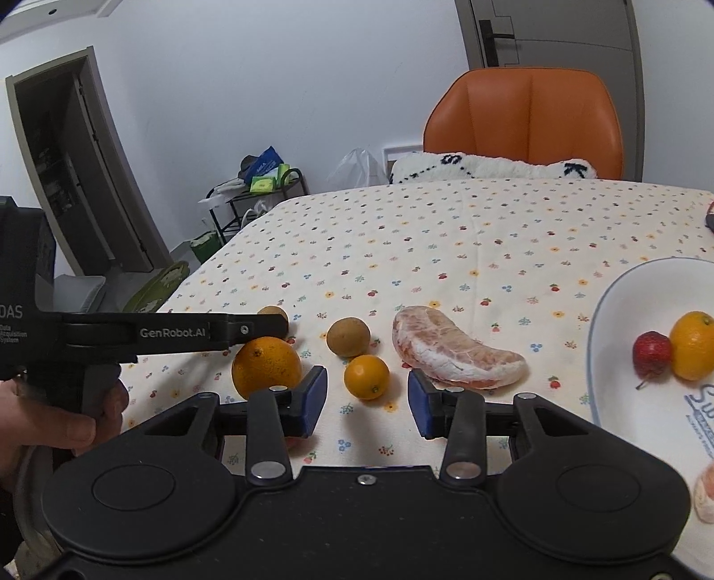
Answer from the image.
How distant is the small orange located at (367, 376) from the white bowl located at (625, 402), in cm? 14.1 cm
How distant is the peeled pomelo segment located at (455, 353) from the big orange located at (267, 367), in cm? 10.5 cm
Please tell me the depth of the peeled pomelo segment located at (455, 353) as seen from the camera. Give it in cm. 17.3 cm
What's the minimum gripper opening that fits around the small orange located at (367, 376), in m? 0.026 m
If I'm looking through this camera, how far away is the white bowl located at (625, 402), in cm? 12.5 cm
